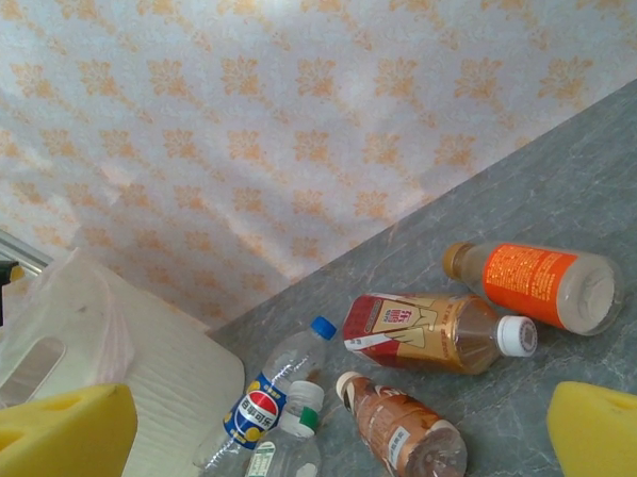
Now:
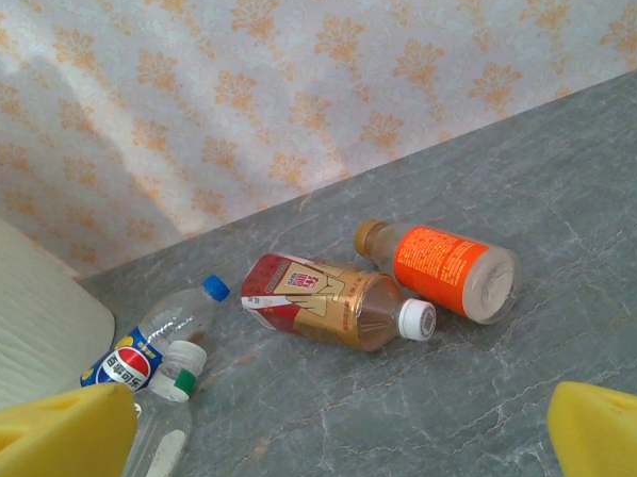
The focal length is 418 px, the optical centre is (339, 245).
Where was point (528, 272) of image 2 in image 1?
[633, 272]
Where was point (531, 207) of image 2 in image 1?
[626, 200]
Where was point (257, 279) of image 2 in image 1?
[355, 321]
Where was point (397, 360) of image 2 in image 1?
[504, 380]
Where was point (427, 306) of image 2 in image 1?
[524, 320]
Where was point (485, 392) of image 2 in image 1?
hidden
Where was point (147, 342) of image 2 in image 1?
[271, 384]
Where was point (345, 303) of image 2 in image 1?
[441, 331]
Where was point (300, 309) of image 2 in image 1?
[400, 343]
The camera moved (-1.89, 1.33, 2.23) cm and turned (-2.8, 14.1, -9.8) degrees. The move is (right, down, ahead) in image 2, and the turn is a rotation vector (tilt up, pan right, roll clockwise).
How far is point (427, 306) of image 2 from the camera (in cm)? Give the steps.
Match in image 1: (524, 320)
Lens distortion: small
With the camera's turn undone = (524, 320) rotated by (2.8, -14.1, 9.8) degrees = (398, 314)
Parallax in x = 398 - 427 = -29 px
Pixels from centre = 398 - 339 = 59 px
Depth = (focal length · move right - pixels from centre · move ahead) / parallax = (418 · (-1.89) - 59 · 2.23) / (-29) = (-790.02 - 131.57) / (-29) = -921.59 / (-29) = 31.8 cm
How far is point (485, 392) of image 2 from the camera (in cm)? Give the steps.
Match in image 1: hidden, so can't triangulate
Estimated depth ≈ 29.3 cm
